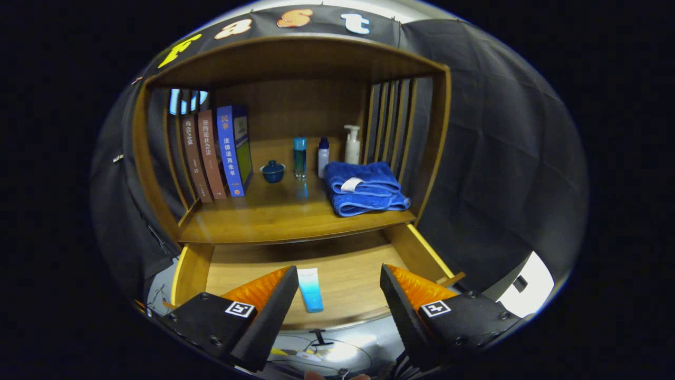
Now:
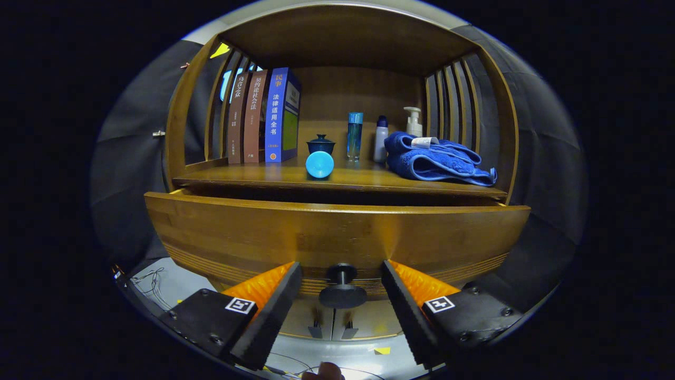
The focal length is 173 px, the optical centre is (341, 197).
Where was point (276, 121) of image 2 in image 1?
[232, 163]
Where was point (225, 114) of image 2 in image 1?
[187, 163]
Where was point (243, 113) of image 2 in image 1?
[201, 159]
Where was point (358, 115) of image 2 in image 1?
[302, 141]
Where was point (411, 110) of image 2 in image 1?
[351, 128]
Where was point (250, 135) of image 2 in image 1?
[214, 177]
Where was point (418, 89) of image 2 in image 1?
[363, 96]
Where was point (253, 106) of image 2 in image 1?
[208, 152]
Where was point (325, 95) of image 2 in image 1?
[270, 114]
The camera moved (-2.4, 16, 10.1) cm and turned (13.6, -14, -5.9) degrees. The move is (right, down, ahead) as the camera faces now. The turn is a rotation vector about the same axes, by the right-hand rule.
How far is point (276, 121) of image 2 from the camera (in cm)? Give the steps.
Same point in image 1: (232, 163)
Lens distortion: too large to triangulate
Depth by eye ≈ 31.5 cm
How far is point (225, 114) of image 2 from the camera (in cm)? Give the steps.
Same point in image 1: (187, 163)
Lens distortion: too large to triangulate
Depth by eye ≈ 27.0 cm
